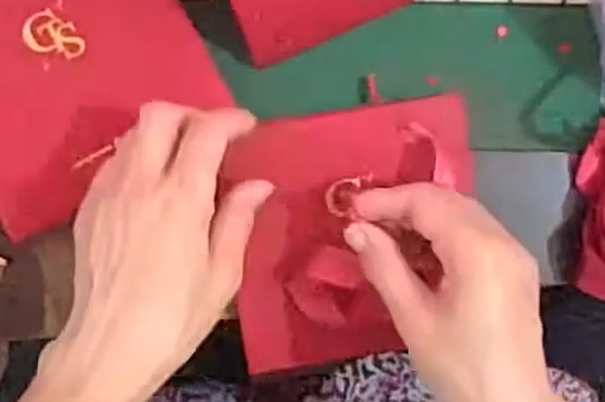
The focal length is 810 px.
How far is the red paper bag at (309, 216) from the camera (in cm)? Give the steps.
Endpoints: (345, 110), (345, 362)
Physical size ≈ 13.8 cm
Apparent size = 362 − 110 = 252 px
Distance = focal length × physical size ÷ apparent size = 810 × 13.8 ÷ 252 = 44.4 cm
